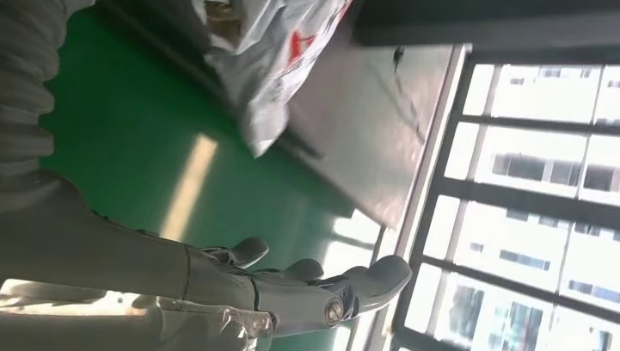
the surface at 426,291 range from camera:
2826 millimetres.
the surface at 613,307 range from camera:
2251 millimetres.
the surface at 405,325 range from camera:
2801 millimetres.
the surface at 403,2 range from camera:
401 millimetres.
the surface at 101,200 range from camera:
305 millimetres.
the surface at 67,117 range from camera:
272 millimetres.
